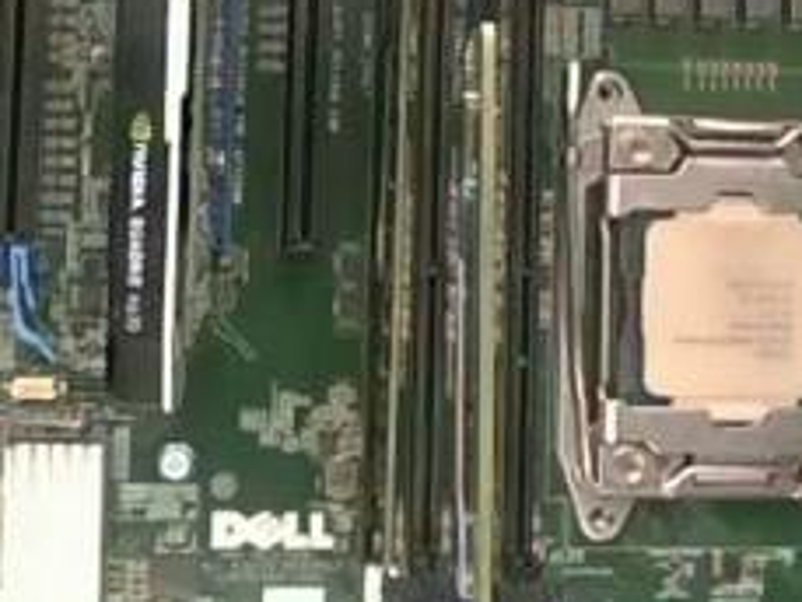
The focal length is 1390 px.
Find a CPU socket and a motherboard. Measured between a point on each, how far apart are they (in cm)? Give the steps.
CPU socket: at (726, 250), depth ≈ 30.5 cm
Motherboard: at (323, 134), depth ≈ 30.5 cm
Gap in the image plane ≈ 9.2 cm
Depth gap = 30.5 - 30.5 = 0.0 cm
Straight-line distance = sqrt(gap in the image plane^2 + depth gap^2) = sqrt(9.2^2 + 0.0^2) = 9.2 cm
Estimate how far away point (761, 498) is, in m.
0.309
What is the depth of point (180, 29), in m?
0.234
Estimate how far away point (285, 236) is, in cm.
29.5
